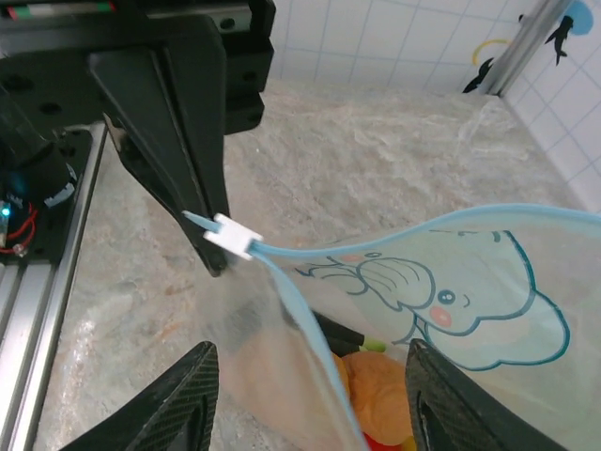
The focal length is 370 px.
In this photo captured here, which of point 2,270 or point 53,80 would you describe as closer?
point 53,80

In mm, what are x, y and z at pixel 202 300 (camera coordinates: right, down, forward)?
(-107, 78, 387)

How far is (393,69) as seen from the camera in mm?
728

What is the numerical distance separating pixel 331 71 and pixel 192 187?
2.161 feet

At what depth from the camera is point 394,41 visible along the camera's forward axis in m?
0.677

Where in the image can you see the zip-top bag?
(450, 282)

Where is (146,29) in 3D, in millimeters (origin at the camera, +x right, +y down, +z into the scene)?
(-53, -66, 122)

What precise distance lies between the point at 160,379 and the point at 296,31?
2.211ft

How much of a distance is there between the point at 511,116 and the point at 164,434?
2.644 feet

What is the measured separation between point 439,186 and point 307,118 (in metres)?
0.232

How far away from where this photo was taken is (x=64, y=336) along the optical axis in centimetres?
34.1

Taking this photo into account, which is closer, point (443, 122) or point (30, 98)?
point (30, 98)

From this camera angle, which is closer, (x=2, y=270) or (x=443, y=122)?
(x=2, y=270)

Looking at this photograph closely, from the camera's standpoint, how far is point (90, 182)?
0.447 metres

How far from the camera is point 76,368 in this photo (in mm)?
328

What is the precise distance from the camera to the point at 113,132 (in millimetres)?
147

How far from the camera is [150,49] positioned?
4.75 inches

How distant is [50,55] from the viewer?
0.369 feet
